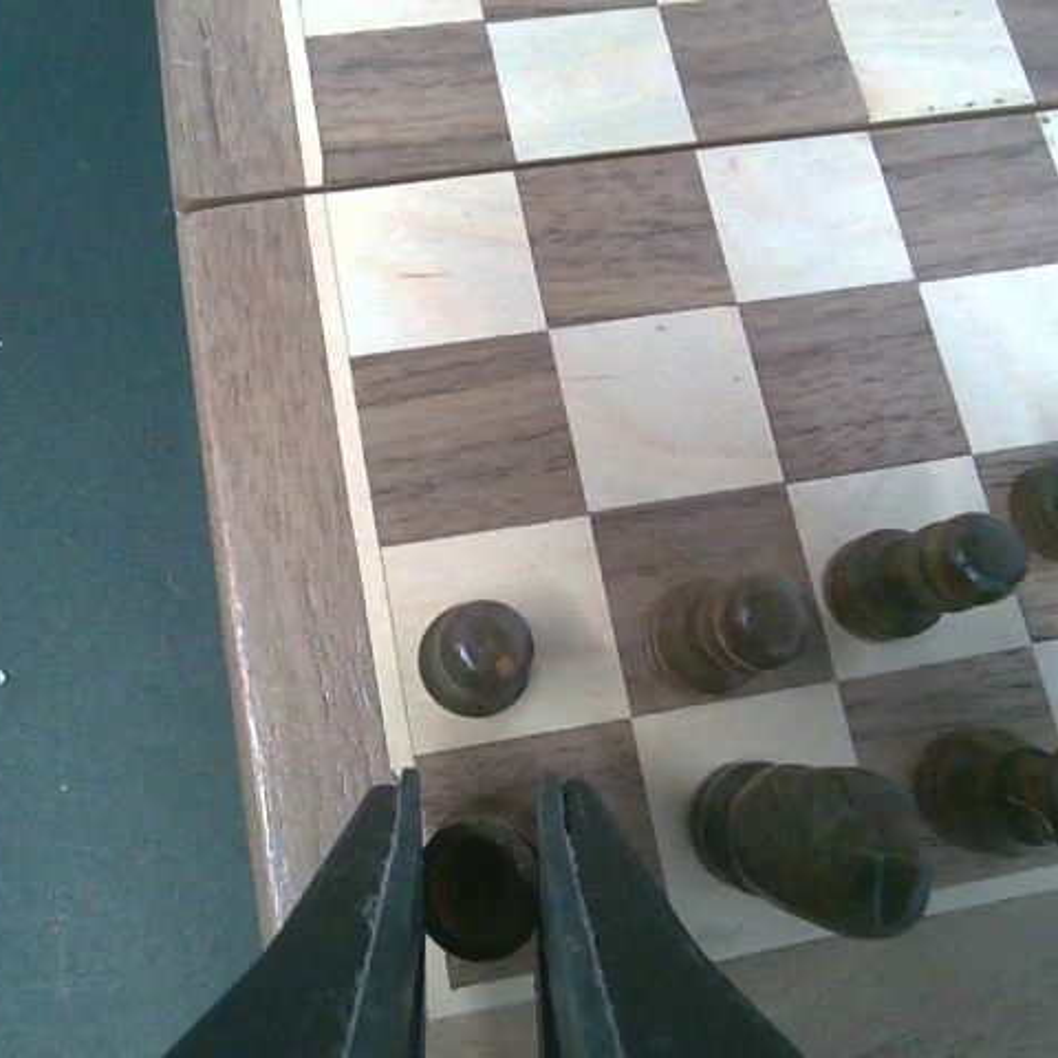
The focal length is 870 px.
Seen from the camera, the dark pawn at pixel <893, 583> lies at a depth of 112mm.
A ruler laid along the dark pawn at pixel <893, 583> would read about 28mm.
